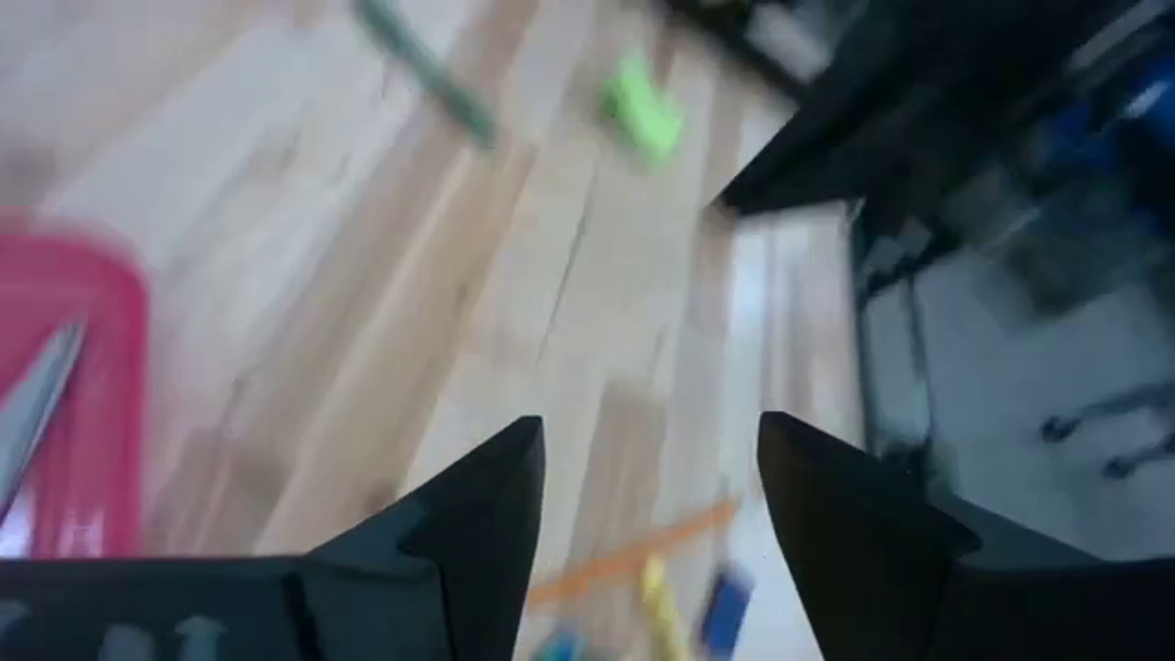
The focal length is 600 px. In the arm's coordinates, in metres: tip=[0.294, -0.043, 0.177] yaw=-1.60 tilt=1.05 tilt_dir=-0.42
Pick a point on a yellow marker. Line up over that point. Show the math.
Yellow marker: pixel (654, 586)
Spot straight below the gripper: (370, 594)
Offset right in the picture ≈ 0.143 m
Offset up in the picture ≈ 0.016 m
Picture right, in the arm's axes = (cos(yaw), sin(yaw)) = (cos(-1.60), sin(-1.60)) = (-0.029, -1.000)
Picture up, in the arm's axes = (-sin(yaw), cos(yaw)) = (1.000, -0.029)
Move = offset right * picture right + offset up * picture up = 0.143 * (-0.029, -1.000) + 0.016 * (1.000, -0.029) = (0.012, -0.143) m
New position = tip + move = (0.294, -0.043) + (0.012, -0.143) = (0.306, -0.186) m
Distance to move = sqrt(0.012^2 + (-0.143)^2) = 0.144 m
Lined up before moving (within 0.02 m)? 0.144 >= 0.02, so no
